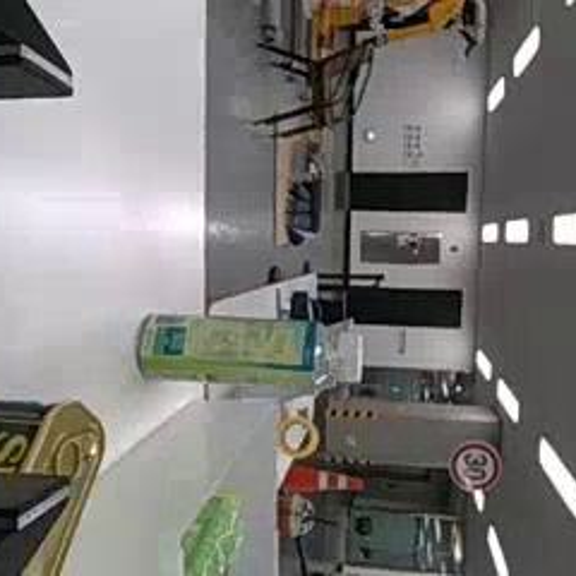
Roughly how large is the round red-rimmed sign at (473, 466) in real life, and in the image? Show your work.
True size ~ 43.9 cm
Opposite edges: (450, 466), (500, 466)
Size in pixels = 500 - 450 = 50 px
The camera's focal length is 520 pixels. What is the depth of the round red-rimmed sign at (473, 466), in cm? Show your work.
Depth = focal length * true size / size in pixels = 520 * 43.9 / 50 = 456.6 cm
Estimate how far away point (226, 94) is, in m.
3.44
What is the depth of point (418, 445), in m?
8.09
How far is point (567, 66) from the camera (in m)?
5.47
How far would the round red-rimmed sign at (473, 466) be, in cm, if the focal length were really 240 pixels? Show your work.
Depth = focal length * true size / size in pixels = 240 * 43.9 / 50 = 210.7 cm
